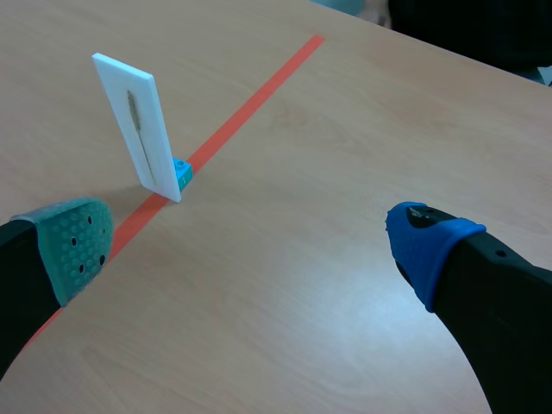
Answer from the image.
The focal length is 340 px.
- lens-to-spot at (x=348, y=78) distance: 50.0 cm.
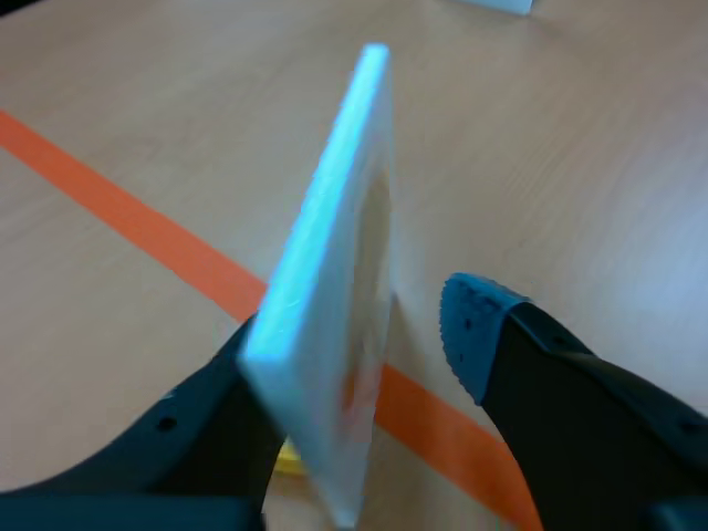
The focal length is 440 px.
- lens-to-spot at (x=595, y=324) distance: 15.4 cm.
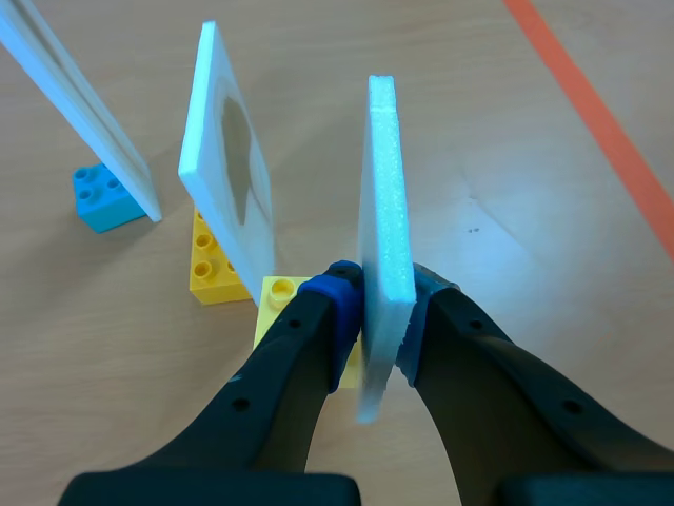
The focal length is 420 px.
- lens-to-spot at (x=202, y=269) distance: 19.6 cm.
